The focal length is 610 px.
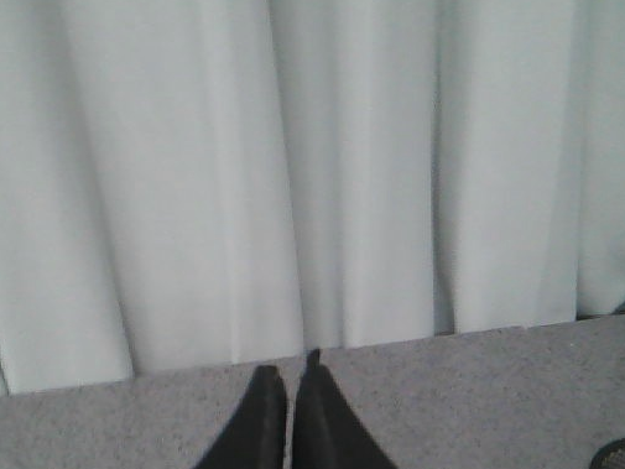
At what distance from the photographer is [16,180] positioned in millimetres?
445

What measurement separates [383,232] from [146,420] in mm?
257

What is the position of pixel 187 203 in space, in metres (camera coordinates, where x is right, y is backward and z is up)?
(-0.107, -0.517, 0.026)

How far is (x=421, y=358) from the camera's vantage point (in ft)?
1.92

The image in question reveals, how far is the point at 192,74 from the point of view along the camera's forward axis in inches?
18.42

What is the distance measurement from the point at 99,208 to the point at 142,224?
40mm

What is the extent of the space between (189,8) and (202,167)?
12.3 cm

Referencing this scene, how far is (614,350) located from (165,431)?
42.0cm

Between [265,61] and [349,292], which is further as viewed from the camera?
[349,292]

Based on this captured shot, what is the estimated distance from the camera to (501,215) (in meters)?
0.57

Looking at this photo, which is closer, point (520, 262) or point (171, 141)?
point (171, 141)

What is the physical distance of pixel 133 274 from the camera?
0.54 metres

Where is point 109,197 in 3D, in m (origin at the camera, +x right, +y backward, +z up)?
(-0.171, -0.509, 0.031)

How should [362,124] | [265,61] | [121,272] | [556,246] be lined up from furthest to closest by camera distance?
[556,246]
[121,272]
[362,124]
[265,61]

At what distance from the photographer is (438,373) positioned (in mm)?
563

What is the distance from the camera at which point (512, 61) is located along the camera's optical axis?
19.73 inches

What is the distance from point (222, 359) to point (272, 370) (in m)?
0.49

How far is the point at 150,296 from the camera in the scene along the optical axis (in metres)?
0.56

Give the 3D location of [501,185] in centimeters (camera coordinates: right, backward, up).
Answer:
(16.9, -55.1, 4.4)

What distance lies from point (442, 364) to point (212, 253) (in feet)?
0.78

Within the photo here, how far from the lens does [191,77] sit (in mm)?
470

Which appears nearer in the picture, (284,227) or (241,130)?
(241,130)

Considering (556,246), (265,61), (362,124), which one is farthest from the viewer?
(556,246)
